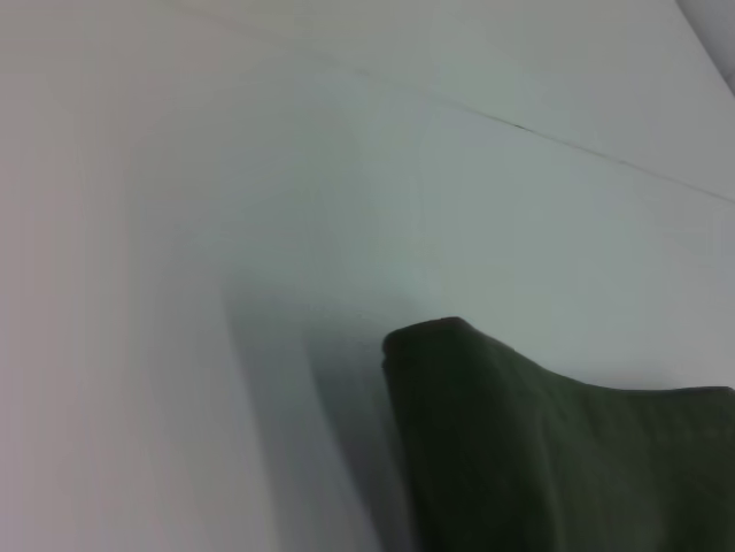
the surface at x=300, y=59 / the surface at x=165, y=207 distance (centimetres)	11.5
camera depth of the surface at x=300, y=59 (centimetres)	29.7
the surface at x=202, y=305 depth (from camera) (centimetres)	20.3
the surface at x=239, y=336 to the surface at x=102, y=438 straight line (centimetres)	5.0
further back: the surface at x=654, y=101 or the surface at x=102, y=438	surface at x=654, y=101
